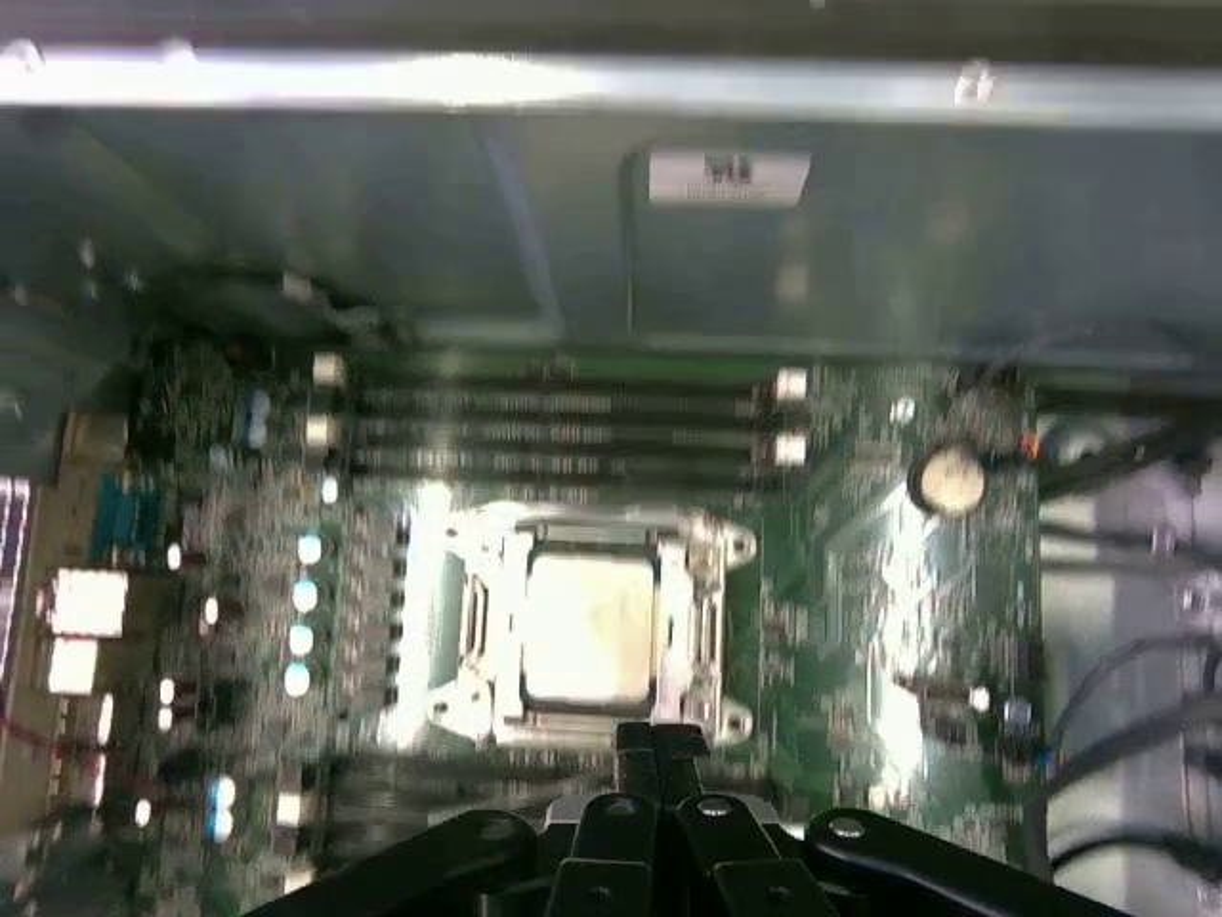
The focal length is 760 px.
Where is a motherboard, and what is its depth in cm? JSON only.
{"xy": [451, 562], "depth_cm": 25.1}
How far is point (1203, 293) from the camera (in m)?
0.192
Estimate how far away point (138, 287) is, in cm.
21.4
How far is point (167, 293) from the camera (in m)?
0.215
